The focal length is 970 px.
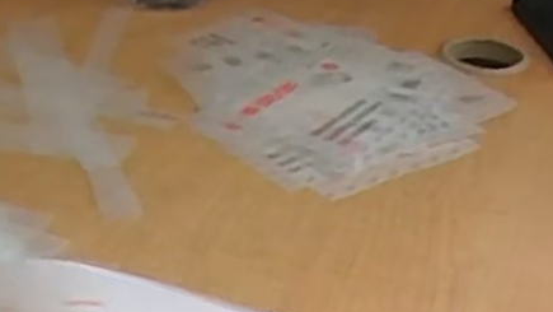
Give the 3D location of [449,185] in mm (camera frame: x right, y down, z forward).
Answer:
(99, 17, 554)

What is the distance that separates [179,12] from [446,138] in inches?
10.69

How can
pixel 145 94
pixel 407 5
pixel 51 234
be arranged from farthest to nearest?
pixel 407 5 → pixel 145 94 → pixel 51 234

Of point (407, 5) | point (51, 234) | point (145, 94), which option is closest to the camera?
point (51, 234)

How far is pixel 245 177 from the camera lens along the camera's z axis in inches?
21.84

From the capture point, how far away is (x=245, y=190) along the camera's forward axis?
1.765 feet

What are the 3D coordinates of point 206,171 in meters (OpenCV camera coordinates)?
(-0.039, 0.008, 0.557)

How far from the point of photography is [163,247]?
0.49 metres

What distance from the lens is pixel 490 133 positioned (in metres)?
0.61

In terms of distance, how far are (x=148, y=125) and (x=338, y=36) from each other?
19.7 cm

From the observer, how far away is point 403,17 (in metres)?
0.78

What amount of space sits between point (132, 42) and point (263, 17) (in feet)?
0.35

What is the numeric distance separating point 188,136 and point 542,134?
0.23m

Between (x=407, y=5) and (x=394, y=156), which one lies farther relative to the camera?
(x=407, y=5)

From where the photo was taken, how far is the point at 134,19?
0.76m

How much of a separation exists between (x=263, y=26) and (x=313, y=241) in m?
0.29

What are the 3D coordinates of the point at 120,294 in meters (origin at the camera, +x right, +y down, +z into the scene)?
(-0.053, 0.047, 0.337)

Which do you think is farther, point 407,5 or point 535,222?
point 407,5

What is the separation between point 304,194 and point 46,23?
0.970 feet

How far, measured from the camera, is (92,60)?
2.241 ft

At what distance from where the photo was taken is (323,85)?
65.1cm

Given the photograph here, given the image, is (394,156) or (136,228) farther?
(394,156)

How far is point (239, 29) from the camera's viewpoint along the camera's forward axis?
738 mm
